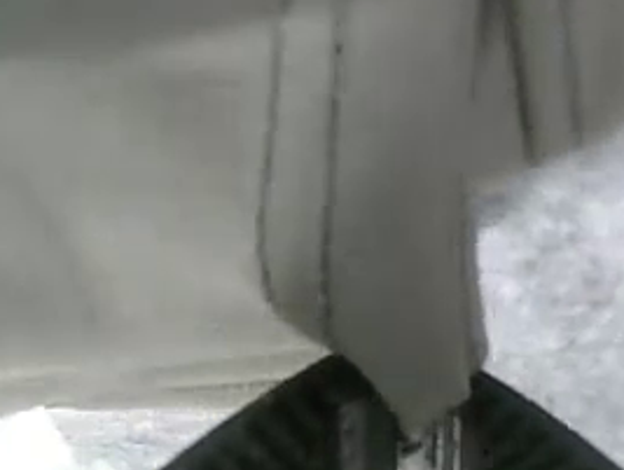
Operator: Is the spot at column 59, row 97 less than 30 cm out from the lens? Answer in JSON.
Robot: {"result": true}
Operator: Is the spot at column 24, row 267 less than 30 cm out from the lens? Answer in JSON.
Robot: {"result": true}
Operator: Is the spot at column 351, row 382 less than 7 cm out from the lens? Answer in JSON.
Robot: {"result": false}
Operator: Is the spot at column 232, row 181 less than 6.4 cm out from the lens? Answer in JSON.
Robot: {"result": false}
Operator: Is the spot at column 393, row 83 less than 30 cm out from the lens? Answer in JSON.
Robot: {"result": true}
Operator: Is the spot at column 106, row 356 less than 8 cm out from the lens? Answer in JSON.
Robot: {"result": false}
